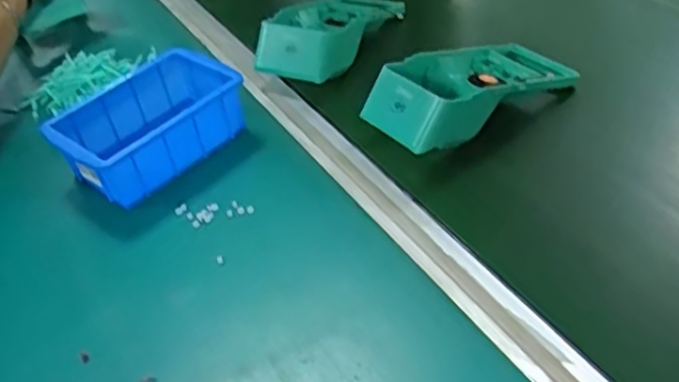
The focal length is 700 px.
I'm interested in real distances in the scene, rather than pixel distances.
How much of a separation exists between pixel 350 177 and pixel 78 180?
222 mm

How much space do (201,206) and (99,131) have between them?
12.0 cm

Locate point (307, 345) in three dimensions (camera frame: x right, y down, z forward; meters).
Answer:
(-0.020, 0.093, 0.419)

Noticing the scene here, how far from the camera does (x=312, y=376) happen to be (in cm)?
40.3

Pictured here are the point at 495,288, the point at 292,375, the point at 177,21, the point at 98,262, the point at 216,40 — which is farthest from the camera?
the point at 177,21

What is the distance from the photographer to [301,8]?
70.8 cm

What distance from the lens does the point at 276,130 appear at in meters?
0.585

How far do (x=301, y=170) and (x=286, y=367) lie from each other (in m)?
0.173

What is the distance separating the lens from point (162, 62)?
61.9cm

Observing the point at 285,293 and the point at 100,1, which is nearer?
the point at 285,293

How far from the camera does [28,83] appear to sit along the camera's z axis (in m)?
0.714

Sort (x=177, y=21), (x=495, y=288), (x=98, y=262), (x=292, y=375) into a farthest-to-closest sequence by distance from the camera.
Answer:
(x=177, y=21) → (x=98, y=262) → (x=495, y=288) → (x=292, y=375)

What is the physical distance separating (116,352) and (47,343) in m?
0.058

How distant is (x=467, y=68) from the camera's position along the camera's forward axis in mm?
622

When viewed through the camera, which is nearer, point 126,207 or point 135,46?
point 126,207

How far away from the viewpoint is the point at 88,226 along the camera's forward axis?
0.539 metres

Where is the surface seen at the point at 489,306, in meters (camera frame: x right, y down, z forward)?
(0.095, 0.073, 0.441)

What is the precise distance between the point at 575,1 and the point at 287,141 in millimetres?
627

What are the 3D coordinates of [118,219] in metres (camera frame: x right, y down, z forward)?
(-0.172, 0.022, 0.541)

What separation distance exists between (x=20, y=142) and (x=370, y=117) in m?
0.324

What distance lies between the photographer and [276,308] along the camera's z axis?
1.455ft

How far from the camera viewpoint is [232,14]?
3.059ft

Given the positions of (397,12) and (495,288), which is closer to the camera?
(495,288)
